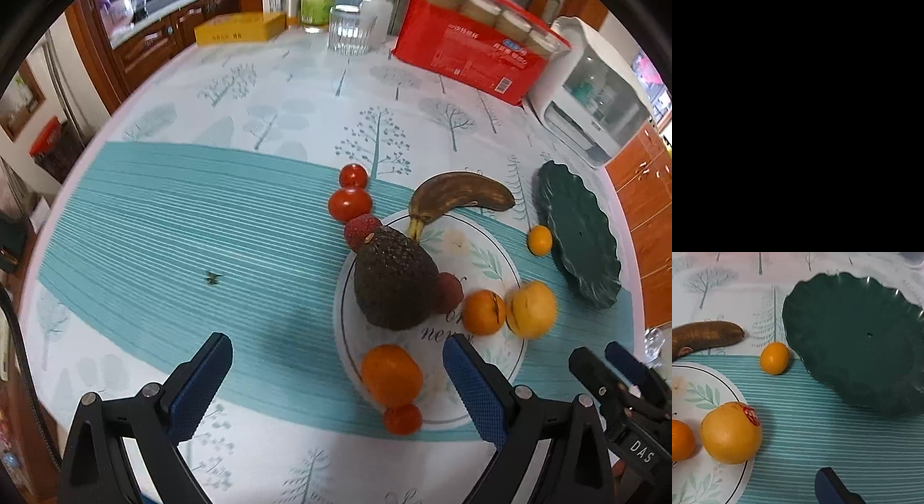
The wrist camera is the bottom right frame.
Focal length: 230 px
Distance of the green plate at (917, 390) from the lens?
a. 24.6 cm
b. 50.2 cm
a. 24.6 cm
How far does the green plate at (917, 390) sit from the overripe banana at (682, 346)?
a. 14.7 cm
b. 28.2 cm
b. 28.2 cm
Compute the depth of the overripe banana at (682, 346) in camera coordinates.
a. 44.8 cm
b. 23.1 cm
b. 23.1 cm
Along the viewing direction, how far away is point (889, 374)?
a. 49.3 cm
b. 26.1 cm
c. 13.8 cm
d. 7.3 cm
b. 26.1 cm
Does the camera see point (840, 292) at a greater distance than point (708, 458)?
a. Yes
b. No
a. Yes
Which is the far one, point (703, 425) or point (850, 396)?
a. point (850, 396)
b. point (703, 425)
a. point (850, 396)
